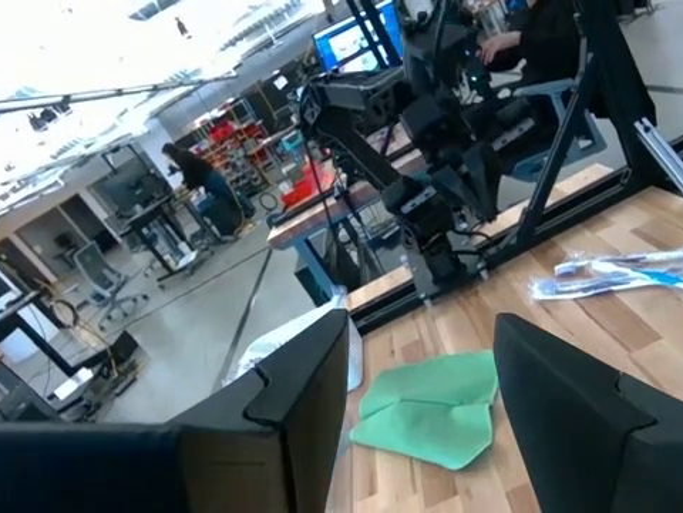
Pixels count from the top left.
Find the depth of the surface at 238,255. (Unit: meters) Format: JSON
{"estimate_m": 5.22}
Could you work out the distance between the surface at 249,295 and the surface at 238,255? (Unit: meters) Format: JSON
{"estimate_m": 1.36}
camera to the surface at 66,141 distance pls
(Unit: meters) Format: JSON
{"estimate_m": 4.90}
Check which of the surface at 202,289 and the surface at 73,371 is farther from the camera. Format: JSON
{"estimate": "surface at 202,289"}
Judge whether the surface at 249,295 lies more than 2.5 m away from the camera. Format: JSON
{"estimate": true}
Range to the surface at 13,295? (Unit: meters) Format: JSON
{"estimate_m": 3.63}
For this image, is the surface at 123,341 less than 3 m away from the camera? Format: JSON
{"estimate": false}
